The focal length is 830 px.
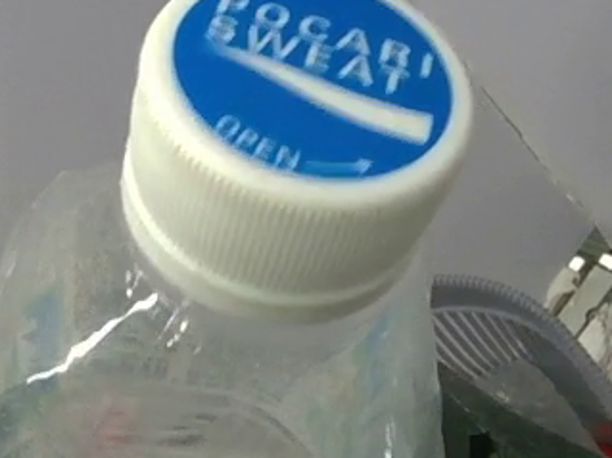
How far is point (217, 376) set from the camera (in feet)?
0.302

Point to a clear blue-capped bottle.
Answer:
(208, 428)

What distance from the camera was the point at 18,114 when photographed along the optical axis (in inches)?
15.12

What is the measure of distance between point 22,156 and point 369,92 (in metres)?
0.340

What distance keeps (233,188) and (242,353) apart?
0.081 feet

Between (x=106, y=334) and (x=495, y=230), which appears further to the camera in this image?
(x=495, y=230)

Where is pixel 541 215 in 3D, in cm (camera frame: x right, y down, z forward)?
(16.6, -0.9, 60.9)

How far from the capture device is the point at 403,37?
0.284 ft

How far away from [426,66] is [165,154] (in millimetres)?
28

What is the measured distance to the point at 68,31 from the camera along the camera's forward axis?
0.387 metres

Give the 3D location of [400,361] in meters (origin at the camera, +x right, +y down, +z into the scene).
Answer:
(0.011, 0.016, 0.102)

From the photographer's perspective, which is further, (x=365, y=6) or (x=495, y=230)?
(x=495, y=230)

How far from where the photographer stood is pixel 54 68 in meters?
0.388

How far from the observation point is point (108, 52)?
39.9 centimetres

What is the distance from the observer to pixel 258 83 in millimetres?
79

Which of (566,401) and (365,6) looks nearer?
(365,6)

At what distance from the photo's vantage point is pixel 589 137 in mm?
477
